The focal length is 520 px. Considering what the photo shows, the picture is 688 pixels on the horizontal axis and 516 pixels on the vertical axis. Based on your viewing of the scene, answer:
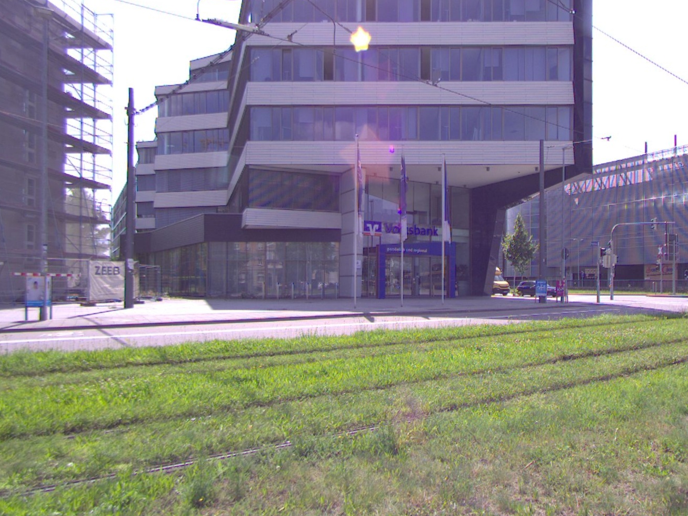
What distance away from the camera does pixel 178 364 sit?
27.9 ft

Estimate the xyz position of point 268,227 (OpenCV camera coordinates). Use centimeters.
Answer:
(-503, -196, 3640)

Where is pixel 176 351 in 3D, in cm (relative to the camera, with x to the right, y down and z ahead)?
(-297, 161, 966)

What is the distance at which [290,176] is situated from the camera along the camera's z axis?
35097 mm

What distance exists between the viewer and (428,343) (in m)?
10.6

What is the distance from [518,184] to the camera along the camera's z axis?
115 feet

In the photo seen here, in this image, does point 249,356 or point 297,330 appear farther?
point 297,330

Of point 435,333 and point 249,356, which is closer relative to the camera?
point 249,356

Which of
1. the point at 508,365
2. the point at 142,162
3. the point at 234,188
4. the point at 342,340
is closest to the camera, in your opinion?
the point at 508,365

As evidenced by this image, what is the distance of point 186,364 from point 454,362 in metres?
4.30

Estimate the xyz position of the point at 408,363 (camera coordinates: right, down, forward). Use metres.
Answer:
(0.98, 1.55, 7.79)

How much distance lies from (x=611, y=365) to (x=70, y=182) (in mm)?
29398

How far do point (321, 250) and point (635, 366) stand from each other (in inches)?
1155

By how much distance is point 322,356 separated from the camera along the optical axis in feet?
27.6

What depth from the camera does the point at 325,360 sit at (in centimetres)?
813

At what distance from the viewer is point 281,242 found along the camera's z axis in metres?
36.6

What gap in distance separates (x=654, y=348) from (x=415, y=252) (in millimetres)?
29293

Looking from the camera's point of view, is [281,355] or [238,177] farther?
[238,177]

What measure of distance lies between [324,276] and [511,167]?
14.7 meters

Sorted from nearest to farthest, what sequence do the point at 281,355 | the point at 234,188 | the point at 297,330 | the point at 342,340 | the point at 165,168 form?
the point at 281,355 < the point at 342,340 < the point at 297,330 < the point at 234,188 < the point at 165,168

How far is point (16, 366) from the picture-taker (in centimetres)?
858

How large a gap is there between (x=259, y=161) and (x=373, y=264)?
9640 mm

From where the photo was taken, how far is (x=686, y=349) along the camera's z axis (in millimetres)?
8982
